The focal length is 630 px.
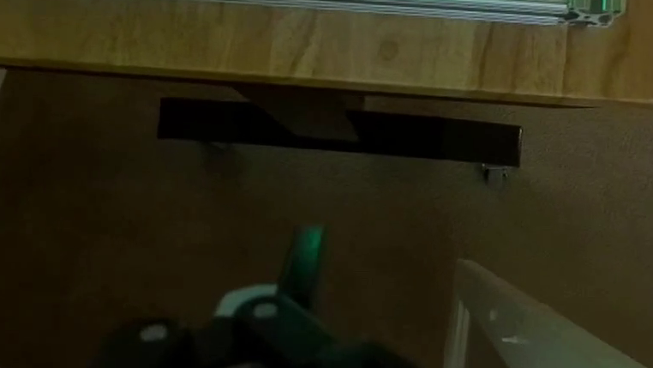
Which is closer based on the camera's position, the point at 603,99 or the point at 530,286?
the point at 603,99

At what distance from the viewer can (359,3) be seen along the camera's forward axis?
435mm

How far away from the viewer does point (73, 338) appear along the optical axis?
1.233 m

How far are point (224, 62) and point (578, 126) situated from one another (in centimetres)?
87.5

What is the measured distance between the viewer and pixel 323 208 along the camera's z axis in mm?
1191

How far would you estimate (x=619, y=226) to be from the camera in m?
1.126

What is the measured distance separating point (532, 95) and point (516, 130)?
61.7 cm

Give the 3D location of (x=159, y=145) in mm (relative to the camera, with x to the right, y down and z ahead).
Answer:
(-319, -75, 1242)

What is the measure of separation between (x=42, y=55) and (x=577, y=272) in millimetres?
969

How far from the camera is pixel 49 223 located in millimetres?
1262

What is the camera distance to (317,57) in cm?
45.3

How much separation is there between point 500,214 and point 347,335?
362 millimetres

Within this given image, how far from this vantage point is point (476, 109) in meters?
1.173

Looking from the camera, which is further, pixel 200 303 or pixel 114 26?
pixel 200 303

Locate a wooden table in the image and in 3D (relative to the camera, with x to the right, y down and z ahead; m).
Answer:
[323,47], at (-0.002, -0.099, 0.452)

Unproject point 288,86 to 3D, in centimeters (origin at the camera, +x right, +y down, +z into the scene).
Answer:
(-2.9, -7.7, 49.8)

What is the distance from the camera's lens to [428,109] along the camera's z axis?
46.87 inches

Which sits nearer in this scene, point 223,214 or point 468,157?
point 468,157
